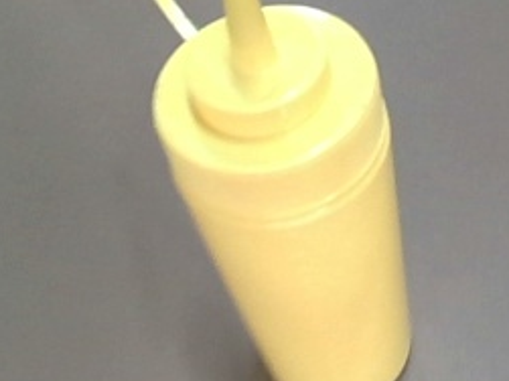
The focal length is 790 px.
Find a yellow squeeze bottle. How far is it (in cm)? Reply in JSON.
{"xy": [270, 104], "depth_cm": 19.1}
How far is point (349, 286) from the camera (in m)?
0.242
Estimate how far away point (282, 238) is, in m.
0.212
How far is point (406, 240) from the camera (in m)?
0.361
